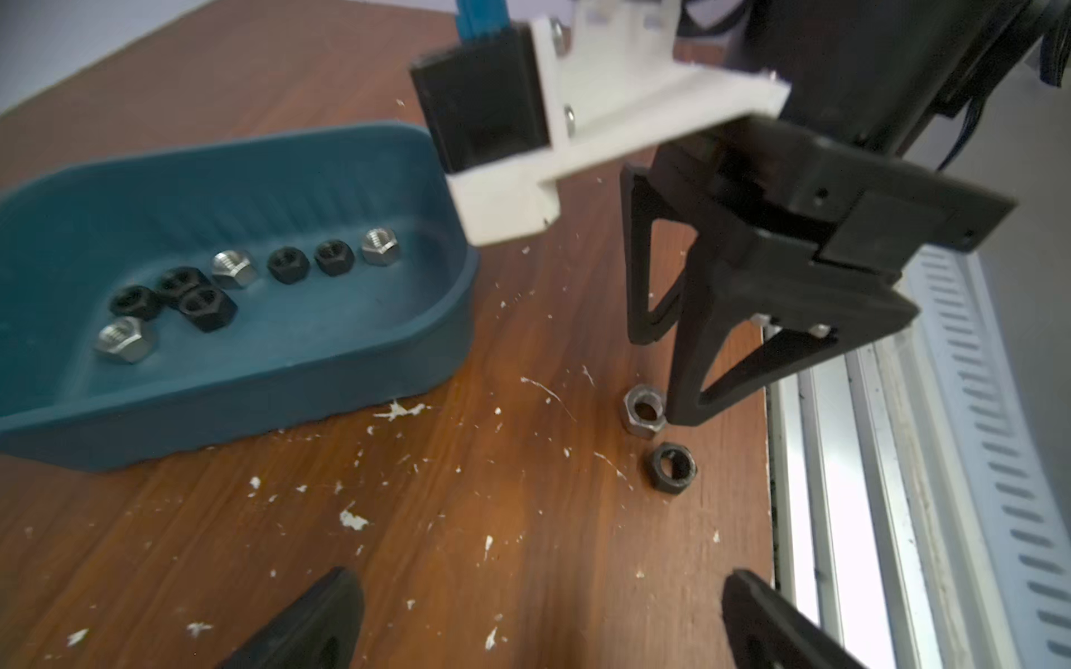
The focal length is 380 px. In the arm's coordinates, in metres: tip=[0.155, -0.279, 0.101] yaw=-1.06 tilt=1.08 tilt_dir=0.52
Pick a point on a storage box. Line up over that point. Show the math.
Storage box: at (324, 370)
Going straight down, the gripper lands at: (539, 605)
Offset right in the picture: about -0.091 m
Offset up in the picture: about 0.077 m
Picture right, in the arm's axes = (cos(yaw), sin(yaw)) = (cos(-1.06), sin(-1.06)) = (0.489, -0.872)
Picture up, in the arm's axes = (-sin(yaw), cos(yaw)) = (0.872, 0.489)
Move = offset right * picture right + offset up * picture up = -0.091 * (0.489, -0.872) + 0.077 * (0.872, 0.489) = (0.023, 0.117) m
Target = tip + move = (0.155, -0.279) + (0.023, 0.117) = (0.178, -0.162) m
Length of the move = sqrt(0.023^2 + 0.117^2) = 0.119 m
Lined up before the move (within 0.02 m)? 0.119 >= 0.02, so no
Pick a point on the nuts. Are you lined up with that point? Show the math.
Nuts: at (287, 263)
Going straight down, the gripper lands at: (539, 605)
Offset right in the picture: about -0.168 m
Offset up in the picture: about 0.183 m
Picture right, in the arm's axes = (cos(yaw), sin(yaw)) = (cos(-1.06), sin(-1.06)) = (0.489, -0.872)
Picture up, in the arm's axes = (-sin(yaw), cos(yaw)) = (0.872, 0.489)
Move = offset right * picture right + offset up * picture up = -0.168 * (0.489, -0.872) + 0.183 * (0.872, 0.489) = (0.077, 0.236) m
Target = tip + move = (0.155, -0.279) + (0.077, 0.236) = (0.232, -0.043) m
Length of the move = sqrt(0.077^2 + 0.236^2) = 0.248 m
Lined up (within 0.02 m)? 0.248 >= 0.02, so no
